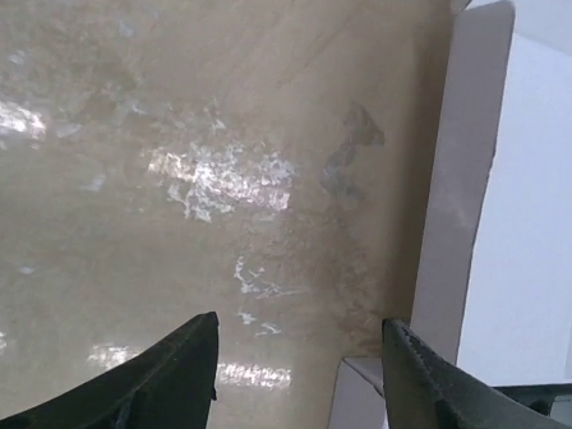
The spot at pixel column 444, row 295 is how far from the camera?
9.1 inches.
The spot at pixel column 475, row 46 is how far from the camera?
9.3 inches.
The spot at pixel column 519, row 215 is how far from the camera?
11.2 inches.
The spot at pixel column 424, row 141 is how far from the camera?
12.7 inches.
